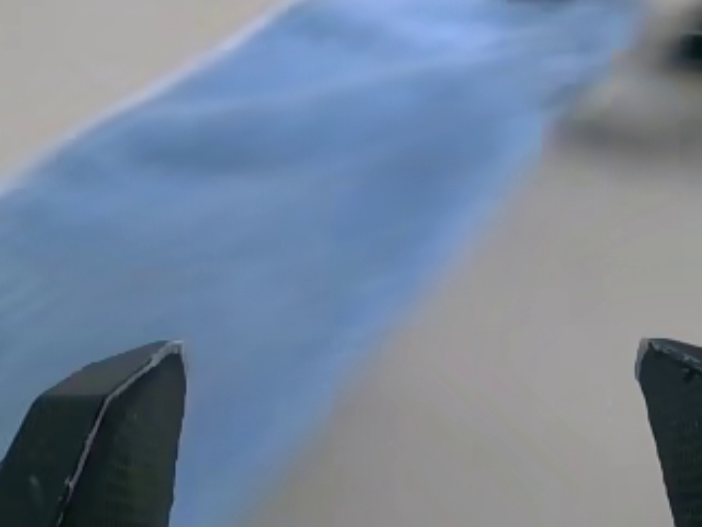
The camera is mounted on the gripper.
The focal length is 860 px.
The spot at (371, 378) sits 17.8 cm from the camera.
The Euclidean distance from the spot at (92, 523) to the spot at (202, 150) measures 17.8 cm.
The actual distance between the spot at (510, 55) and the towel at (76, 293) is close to 16.4 cm.
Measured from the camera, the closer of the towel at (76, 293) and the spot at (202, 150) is the towel at (76, 293).
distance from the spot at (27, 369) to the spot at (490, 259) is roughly 10.9 cm
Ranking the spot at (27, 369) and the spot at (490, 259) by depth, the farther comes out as the spot at (490, 259).
